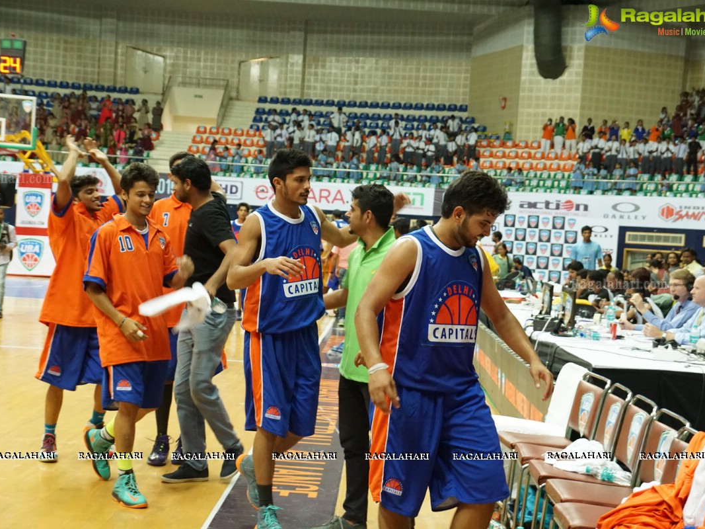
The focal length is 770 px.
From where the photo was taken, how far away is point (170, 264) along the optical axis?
4.79 meters

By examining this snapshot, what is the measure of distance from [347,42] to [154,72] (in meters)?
7.83

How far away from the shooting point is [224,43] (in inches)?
1204

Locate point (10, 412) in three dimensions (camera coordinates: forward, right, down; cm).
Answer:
(632, -283, 123)

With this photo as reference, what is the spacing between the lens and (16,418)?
6.15 metres

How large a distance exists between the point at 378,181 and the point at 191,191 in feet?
49.5

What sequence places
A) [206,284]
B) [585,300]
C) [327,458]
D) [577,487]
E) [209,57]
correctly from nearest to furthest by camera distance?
1. [577,487]
2. [206,284]
3. [327,458]
4. [585,300]
5. [209,57]

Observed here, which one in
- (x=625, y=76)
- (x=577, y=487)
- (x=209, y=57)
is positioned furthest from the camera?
(x=209, y=57)

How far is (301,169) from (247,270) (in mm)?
650

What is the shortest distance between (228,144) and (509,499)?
22.9m

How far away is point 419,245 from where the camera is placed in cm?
321

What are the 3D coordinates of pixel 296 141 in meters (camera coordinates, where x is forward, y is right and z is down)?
(24.70, -1.81, -3.98)

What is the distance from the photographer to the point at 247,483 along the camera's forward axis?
4732 mm

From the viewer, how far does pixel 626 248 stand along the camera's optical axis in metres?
18.4

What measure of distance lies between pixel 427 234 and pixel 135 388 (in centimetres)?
213

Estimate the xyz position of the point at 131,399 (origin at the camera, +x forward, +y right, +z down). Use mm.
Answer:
(4398, -1271, 778)

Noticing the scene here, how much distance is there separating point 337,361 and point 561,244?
10.5 metres

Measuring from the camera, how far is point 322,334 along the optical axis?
11.9 m

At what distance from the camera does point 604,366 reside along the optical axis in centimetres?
566

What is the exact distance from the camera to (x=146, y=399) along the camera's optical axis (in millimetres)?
4609

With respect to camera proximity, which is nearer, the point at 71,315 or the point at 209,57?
the point at 71,315

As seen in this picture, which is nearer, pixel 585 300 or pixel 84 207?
pixel 84 207
